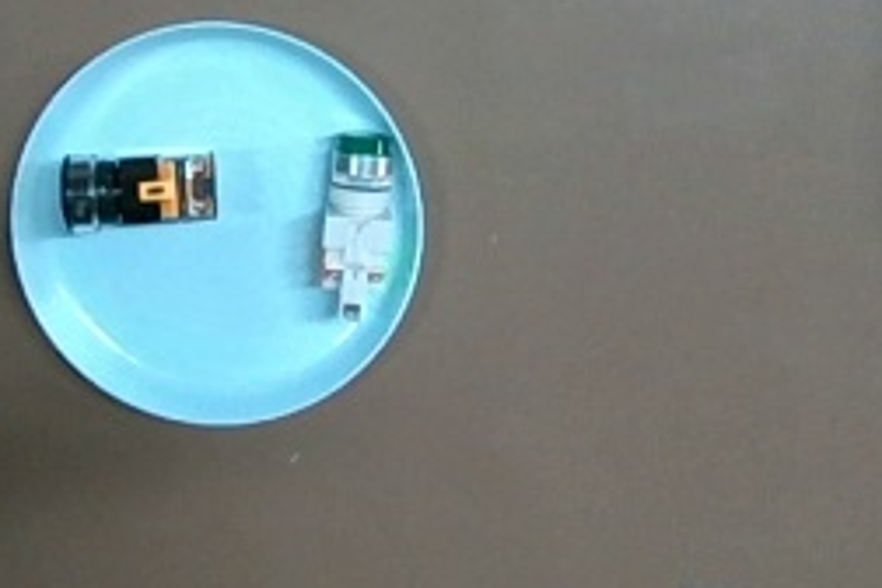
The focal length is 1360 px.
Q: Estimate the camera's range to the small white-and-green component. In centimetres, please. A rough figure will do. If something is missing from the image, reply 'N/A'.
A: roughly 59cm
Q: Give the pixel coordinates of a can. If something is missing from the image, reply 'N/A'.
A: N/A
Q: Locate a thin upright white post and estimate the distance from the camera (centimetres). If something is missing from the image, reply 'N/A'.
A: N/A
Q: Find the light blue plate. Give the pixel, then the depth in centimetres. If something is missing from the image, reply 'N/A'.
A: column 225, row 334, 63cm
